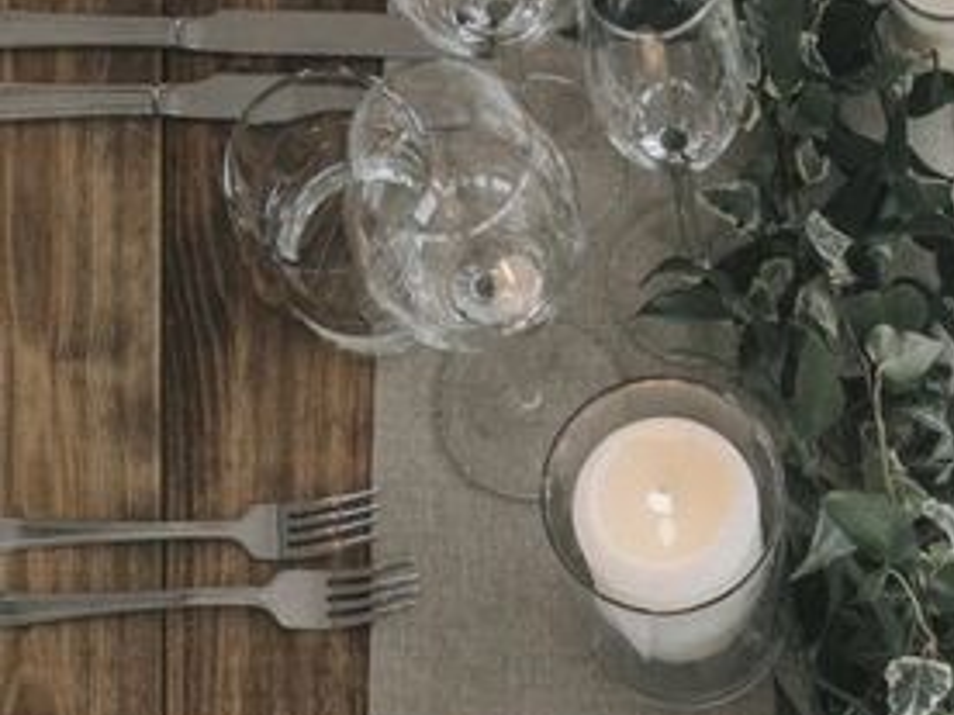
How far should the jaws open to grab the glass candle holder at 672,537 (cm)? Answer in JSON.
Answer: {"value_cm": 7.8}
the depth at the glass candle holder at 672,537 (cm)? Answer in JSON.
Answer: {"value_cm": 136.2}
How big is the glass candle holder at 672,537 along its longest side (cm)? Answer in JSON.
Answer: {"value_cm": 11.5}
